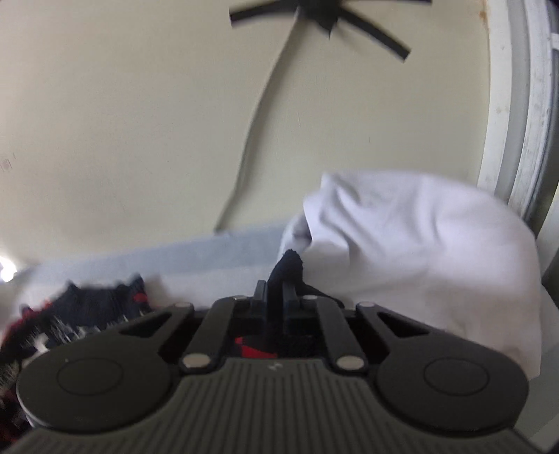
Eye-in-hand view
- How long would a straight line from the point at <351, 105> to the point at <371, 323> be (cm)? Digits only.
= 29.6
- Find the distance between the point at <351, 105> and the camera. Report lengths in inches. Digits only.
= 11.7
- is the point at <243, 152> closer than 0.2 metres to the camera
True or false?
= false
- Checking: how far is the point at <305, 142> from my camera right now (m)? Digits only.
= 0.323
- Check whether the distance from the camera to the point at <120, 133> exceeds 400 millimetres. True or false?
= false
